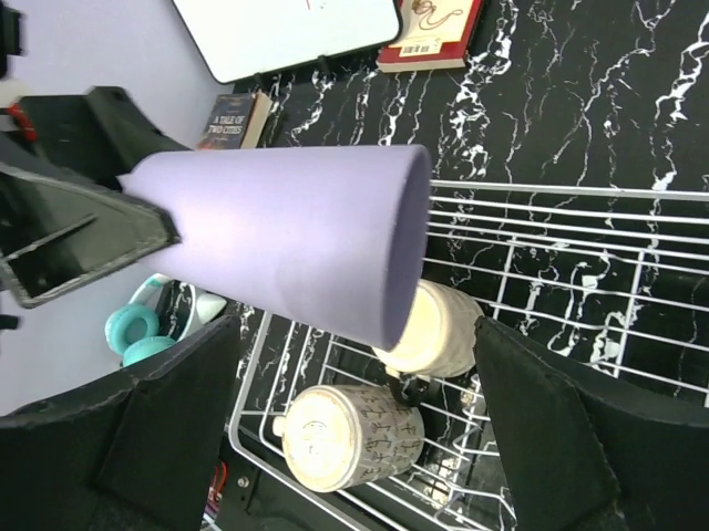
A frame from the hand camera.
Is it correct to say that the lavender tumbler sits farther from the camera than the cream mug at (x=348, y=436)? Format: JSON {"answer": "no"}
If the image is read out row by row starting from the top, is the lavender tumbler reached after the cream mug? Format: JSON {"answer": "no"}
